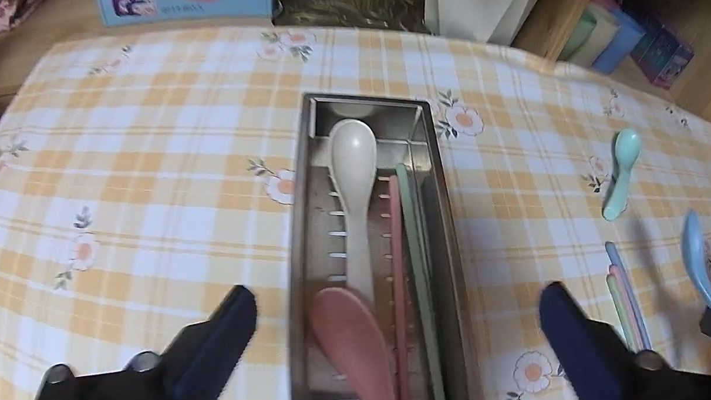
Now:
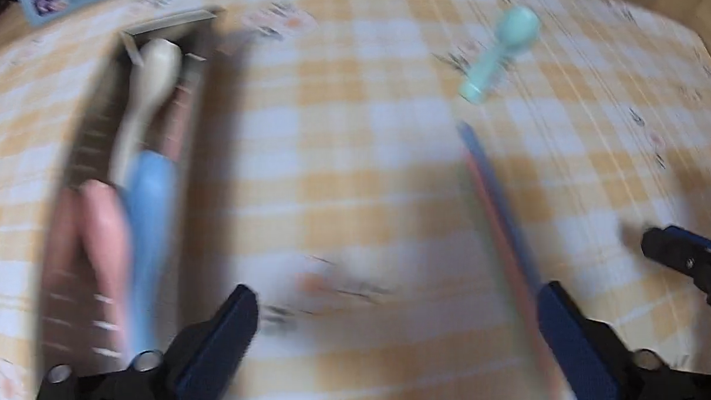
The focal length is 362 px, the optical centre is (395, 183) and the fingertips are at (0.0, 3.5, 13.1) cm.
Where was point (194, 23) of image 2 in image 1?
[386, 107]
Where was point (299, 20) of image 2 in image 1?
[469, 118]
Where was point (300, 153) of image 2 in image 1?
[508, 265]
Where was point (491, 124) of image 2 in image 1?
[620, 240]
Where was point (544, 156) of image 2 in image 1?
[650, 266]
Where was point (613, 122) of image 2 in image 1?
[685, 234]
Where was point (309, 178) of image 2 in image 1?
[517, 288]
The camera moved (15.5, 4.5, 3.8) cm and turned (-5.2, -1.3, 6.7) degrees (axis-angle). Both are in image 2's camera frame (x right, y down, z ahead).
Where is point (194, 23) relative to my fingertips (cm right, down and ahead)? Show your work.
Match in image 1: (386, 107)
Lens distortion: too large to triangulate
Depth ≈ 23.2 cm
Right of the camera ≈ -15.8 cm
Down from the camera ≈ -12.5 cm
Offset = (right, down, depth) − fingertips = (-15.8, -12.5, 23.2) − (0.0, 3.5, 13.1) = (-15.8, -16.0, 10.1) cm
If I closed now, would that point be between the fingertips? no
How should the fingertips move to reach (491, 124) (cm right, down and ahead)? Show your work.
Match in image 1: (620, 240)
Lens distortion: too large to triangulate
Depth ≈ 25.3 cm
Right of the camera ≈ 6.9 cm
Down from the camera ≈ -4.3 cm
Offset = (right, down, depth) − fingertips = (6.9, -4.3, 25.3) − (0.0, 3.5, 13.1) = (6.9, -7.8, 12.2) cm
If I closed now, would that point be between the fingertips? no
